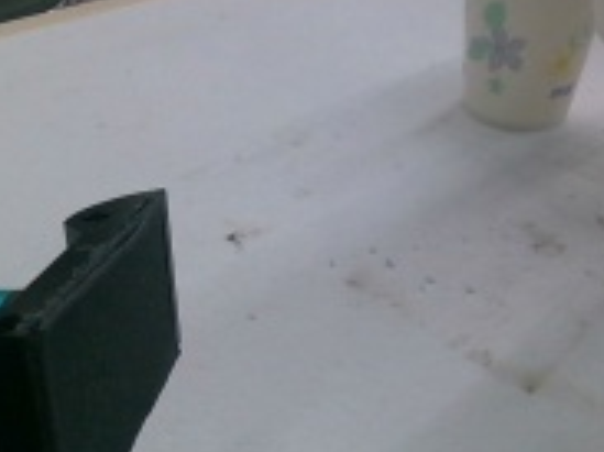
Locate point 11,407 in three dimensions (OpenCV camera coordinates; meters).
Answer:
(-0.025, 0.016, 0.065)

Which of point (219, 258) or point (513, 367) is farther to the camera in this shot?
point (219, 258)

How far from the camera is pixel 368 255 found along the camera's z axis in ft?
0.86

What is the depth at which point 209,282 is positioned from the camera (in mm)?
252

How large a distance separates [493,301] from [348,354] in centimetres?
5.6

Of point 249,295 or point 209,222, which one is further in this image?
point 209,222

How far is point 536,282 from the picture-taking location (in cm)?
24.8

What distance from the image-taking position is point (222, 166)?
31.4 cm

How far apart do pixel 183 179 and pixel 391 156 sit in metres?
0.09

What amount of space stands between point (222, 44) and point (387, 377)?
0.27 meters

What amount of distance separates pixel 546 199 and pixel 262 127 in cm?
13.5

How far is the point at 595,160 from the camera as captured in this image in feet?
1.04

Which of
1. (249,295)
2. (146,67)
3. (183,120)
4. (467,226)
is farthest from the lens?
(146,67)

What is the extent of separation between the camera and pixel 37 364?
0.212 ft

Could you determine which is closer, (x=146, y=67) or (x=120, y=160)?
(x=120, y=160)

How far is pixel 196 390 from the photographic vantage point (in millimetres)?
211

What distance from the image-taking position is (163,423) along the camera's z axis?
20.2cm

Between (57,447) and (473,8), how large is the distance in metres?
0.30

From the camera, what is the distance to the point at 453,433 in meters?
0.20

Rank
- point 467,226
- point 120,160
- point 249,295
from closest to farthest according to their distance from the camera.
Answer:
point 249,295, point 467,226, point 120,160

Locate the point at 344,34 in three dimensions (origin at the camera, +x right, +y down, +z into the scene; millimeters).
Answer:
(27, -118, 441)

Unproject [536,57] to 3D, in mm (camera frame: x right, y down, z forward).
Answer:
(105, -76, 313)

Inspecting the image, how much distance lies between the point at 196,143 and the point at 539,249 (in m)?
0.16
